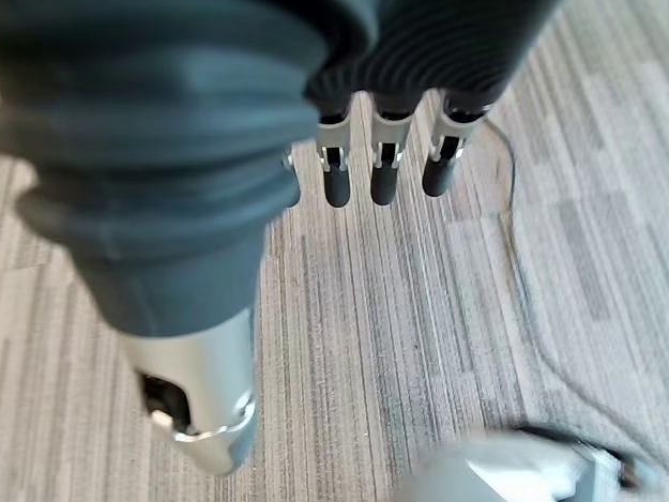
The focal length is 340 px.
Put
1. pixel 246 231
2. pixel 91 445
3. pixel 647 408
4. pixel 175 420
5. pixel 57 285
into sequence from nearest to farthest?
1. pixel 246 231
2. pixel 175 420
3. pixel 647 408
4. pixel 91 445
5. pixel 57 285

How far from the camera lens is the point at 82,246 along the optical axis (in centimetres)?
4.4

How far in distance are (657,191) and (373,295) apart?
52.2 centimetres

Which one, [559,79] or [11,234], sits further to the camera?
[11,234]

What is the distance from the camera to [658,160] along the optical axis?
631 millimetres

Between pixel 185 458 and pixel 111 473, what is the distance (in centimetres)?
16.3

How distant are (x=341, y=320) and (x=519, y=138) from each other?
49.6cm

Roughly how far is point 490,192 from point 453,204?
72 mm

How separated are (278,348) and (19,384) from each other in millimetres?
627

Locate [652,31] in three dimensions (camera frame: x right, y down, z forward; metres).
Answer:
(0.637, -0.440, 0.713)

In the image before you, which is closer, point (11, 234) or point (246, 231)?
point (246, 231)

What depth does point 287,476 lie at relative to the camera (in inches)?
22.27

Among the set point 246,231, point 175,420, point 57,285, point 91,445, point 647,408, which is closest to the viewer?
point 246,231

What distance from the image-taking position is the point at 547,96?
711mm

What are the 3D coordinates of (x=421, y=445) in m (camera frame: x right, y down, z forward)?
(0.142, 0.319, 0.547)

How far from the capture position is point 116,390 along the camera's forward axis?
67.4 centimetres

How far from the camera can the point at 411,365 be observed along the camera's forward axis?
58.9 centimetres

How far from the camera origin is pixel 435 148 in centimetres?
15.6

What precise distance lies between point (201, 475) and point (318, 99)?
0.719 meters

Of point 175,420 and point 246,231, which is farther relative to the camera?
point 175,420

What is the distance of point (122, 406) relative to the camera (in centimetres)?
66.0

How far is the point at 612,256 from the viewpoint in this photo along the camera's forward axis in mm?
594

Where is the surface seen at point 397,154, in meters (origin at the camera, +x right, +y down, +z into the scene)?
(0.028, -0.042, 0.154)
